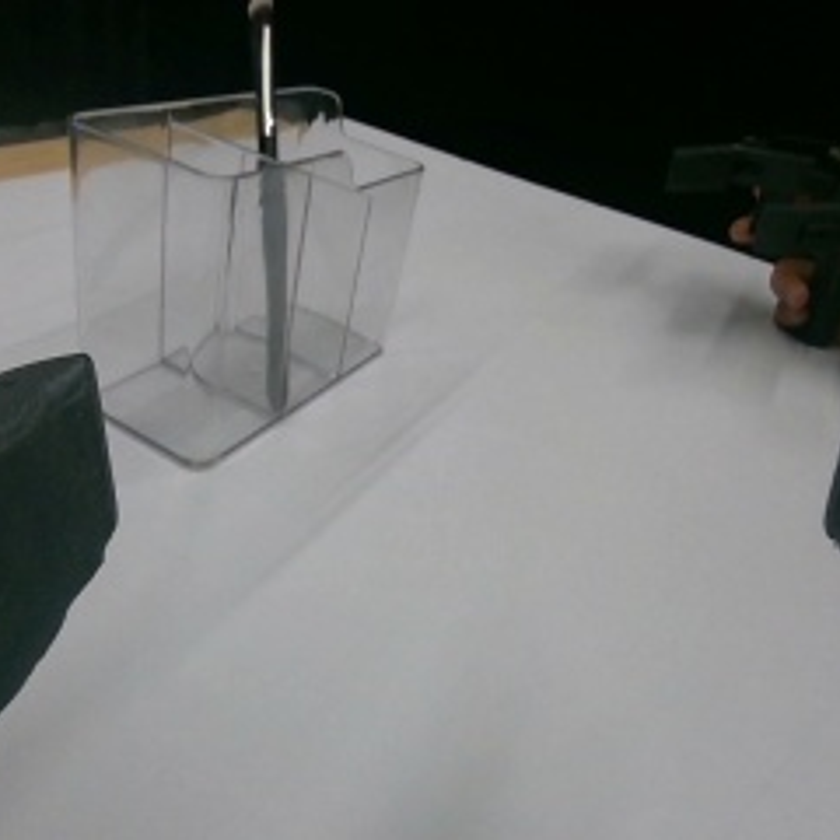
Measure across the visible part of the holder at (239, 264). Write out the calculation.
Real span ~ 11.9 cm
Edges: (158, 103), (320, 393)
Span in pixels = sqrt((320 - 158)**2 + (393 - 103)**2) = 332 px
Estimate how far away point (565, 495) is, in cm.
29.2
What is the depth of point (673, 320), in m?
0.458
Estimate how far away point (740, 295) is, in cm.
52.1
